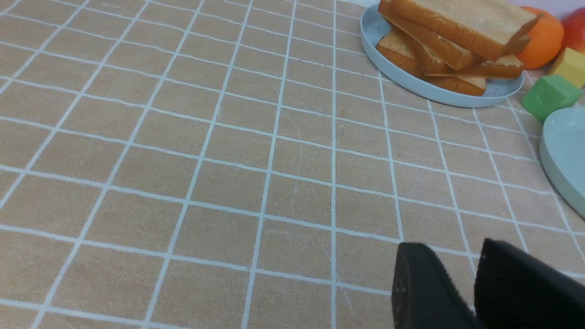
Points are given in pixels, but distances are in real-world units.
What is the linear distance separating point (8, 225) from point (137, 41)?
20.7 centimetres

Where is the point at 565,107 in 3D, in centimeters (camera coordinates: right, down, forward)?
(27.7, -6.4, 42.5)

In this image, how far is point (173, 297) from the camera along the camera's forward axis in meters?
0.219

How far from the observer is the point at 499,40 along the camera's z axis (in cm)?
37.4

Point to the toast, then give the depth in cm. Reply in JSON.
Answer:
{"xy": [456, 22], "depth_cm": 38.4}

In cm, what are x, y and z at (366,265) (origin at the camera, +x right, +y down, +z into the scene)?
(4.5, 6.1, 26.2)

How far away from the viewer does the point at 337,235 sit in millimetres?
273

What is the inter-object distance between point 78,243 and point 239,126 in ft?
0.473

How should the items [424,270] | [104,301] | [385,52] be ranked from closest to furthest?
[424,270] → [104,301] → [385,52]

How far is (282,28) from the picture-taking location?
17.94 inches

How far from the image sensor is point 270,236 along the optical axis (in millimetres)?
260

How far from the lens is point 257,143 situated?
31.6cm

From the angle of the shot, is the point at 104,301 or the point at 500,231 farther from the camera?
the point at 500,231

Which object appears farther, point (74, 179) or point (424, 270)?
point (74, 179)

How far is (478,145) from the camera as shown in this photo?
38.5 cm

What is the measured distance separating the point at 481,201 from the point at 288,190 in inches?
6.27

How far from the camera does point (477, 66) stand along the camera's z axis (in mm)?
412
